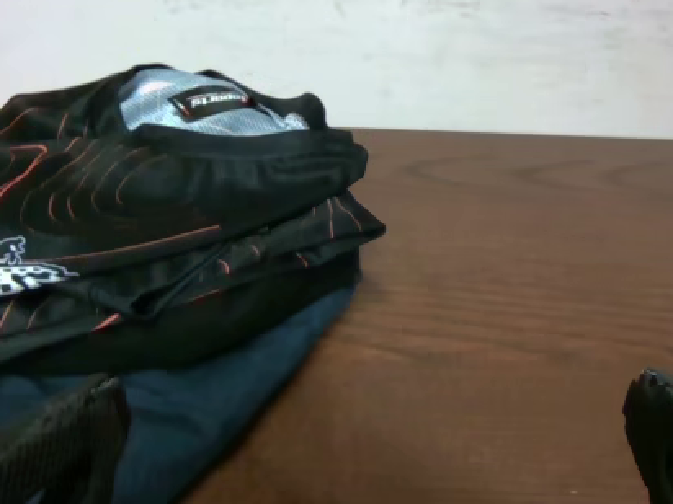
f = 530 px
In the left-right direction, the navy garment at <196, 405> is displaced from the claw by 8.1cm left.
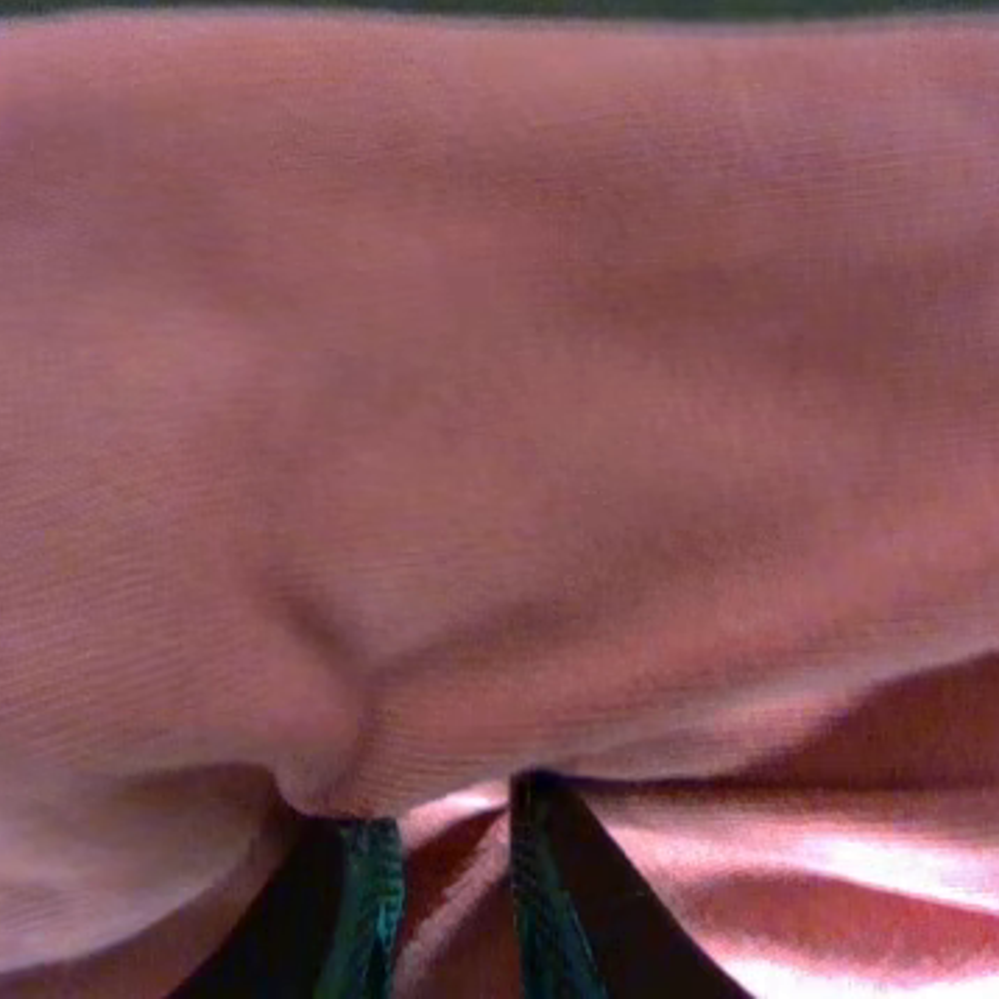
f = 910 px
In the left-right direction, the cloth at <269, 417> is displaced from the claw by 1.5cm left.
